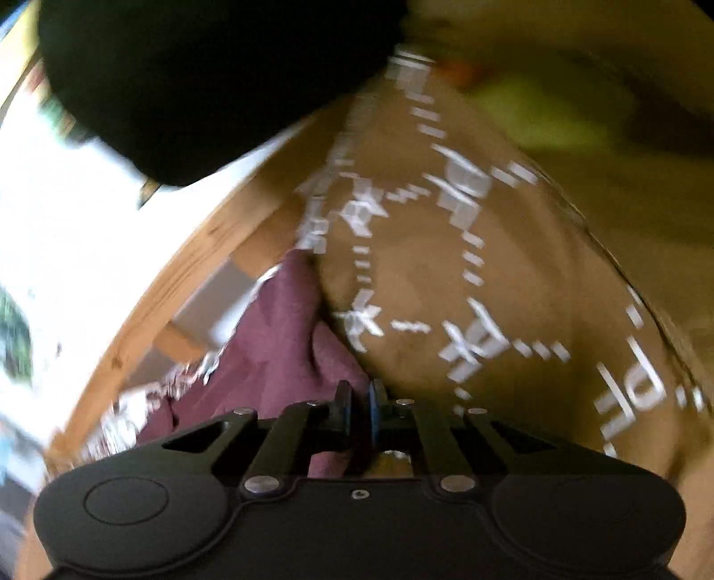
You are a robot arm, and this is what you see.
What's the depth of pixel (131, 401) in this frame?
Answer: 17.9 in
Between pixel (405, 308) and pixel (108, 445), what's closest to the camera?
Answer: pixel (405, 308)
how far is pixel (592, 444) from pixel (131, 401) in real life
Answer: 24.0 in
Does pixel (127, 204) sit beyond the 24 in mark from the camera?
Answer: nope
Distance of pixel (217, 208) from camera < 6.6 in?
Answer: nope
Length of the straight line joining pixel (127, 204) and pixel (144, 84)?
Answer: 14.9 in
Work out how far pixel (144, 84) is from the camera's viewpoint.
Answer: 4.0 in
